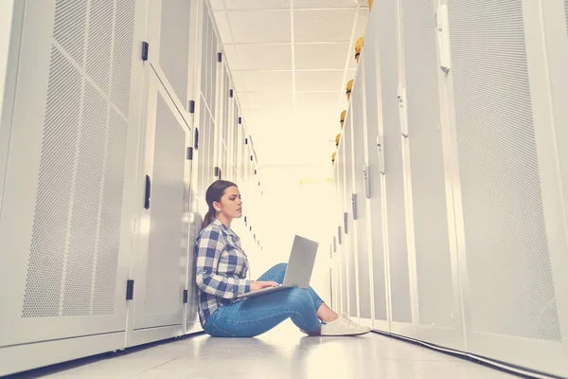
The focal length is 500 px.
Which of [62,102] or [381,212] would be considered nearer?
[62,102]

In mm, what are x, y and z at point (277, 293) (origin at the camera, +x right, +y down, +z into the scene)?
(-34, 568, 2768)

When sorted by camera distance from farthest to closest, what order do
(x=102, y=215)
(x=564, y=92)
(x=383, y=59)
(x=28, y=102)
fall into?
(x=383, y=59) → (x=102, y=215) → (x=28, y=102) → (x=564, y=92)

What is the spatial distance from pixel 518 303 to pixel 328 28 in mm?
4041

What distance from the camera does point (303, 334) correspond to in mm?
3098

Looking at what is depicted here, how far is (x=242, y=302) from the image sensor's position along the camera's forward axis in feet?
9.10

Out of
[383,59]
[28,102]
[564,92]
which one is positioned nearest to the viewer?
[564,92]

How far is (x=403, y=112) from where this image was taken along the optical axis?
2.21 meters

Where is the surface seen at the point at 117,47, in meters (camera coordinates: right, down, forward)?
(-0.58, -0.49, 1.75)

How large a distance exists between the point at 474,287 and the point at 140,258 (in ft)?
4.09

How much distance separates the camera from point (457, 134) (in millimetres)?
1549

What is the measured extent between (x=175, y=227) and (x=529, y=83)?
191 centimetres

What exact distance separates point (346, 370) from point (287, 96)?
5.26 metres

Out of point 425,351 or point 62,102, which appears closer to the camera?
point 62,102

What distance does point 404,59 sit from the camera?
2230 mm

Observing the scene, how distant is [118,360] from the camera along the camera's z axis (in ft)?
5.24

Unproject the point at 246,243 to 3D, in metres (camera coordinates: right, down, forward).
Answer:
(-0.45, 0.64, 6.06)

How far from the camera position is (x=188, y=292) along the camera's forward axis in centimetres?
289

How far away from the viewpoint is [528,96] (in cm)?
110

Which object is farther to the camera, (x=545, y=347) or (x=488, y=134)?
(x=488, y=134)

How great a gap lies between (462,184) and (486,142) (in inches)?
7.9

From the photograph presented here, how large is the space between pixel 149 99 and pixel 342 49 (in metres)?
3.44

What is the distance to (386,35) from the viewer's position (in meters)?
2.64
